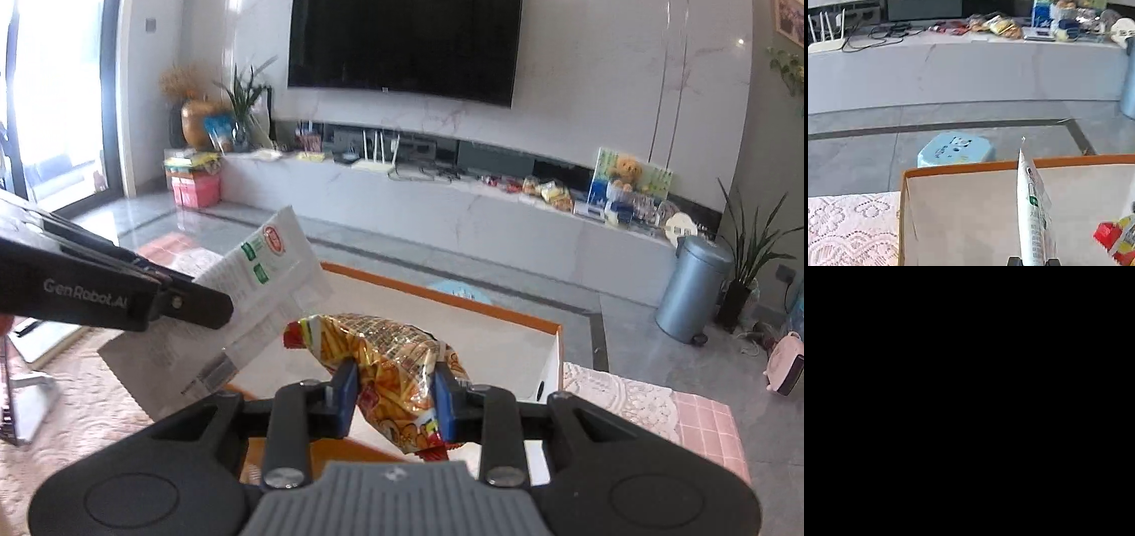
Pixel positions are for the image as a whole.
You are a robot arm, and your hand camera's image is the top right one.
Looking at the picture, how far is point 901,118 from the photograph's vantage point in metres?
1.572

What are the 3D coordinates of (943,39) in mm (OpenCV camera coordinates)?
(-139, -429, 1583)

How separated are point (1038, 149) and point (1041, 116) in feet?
0.883

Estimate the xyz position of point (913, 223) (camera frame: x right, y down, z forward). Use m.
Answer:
(-0.069, 0.102, 0.396)

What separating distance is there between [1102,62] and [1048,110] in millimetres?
357

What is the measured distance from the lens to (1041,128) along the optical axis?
4.821 ft

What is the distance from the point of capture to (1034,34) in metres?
1.623

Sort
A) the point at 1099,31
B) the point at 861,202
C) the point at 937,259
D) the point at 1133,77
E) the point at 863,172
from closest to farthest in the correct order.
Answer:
the point at 937,259, the point at 861,202, the point at 863,172, the point at 1133,77, the point at 1099,31

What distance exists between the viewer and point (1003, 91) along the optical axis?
5.465ft

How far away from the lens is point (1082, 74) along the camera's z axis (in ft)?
5.323

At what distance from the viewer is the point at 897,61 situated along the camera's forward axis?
1555 mm

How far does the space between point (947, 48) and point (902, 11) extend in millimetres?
397

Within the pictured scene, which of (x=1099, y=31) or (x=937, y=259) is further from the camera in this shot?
(x=1099, y=31)

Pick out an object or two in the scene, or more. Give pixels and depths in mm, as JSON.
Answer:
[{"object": "open orange-rimmed white box", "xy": [960, 226], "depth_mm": 418}, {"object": "blue stool", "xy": [955, 148], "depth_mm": 1078}, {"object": "flat white snack packet", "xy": [1033, 217], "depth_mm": 135}]

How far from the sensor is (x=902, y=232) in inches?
12.22

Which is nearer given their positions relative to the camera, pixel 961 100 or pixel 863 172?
pixel 863 172

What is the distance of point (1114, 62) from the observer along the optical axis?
5.195 ft

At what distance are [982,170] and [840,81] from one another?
137.9 cm
